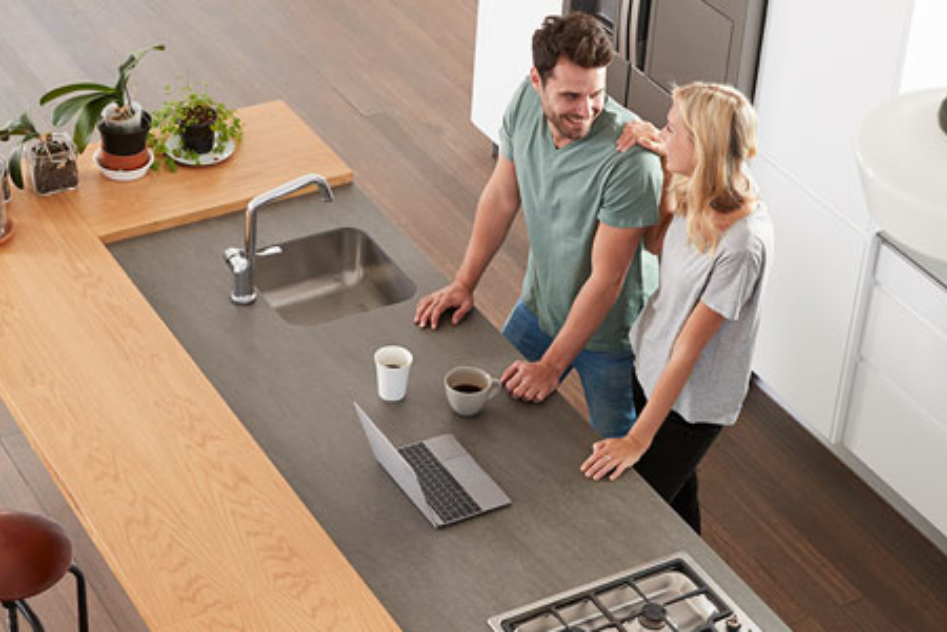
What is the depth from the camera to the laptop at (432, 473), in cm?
316.2
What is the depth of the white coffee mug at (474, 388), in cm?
338.9
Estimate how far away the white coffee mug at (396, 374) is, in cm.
339.8
